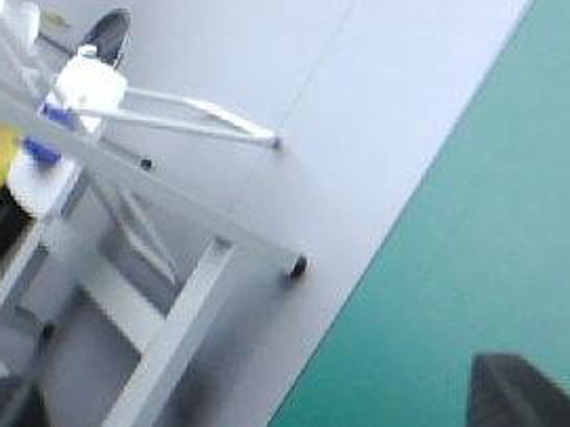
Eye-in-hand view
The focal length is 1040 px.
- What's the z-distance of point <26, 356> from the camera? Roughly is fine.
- 3011 mm
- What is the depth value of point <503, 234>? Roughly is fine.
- 600 mm
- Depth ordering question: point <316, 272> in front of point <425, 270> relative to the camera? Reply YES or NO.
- NO
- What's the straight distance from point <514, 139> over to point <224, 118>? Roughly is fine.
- 2069 mm
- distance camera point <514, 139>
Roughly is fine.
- 625 mm
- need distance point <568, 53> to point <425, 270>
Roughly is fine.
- 154 mm
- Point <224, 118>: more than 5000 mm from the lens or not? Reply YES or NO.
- NO
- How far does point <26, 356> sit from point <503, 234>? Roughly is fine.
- 2596 mm
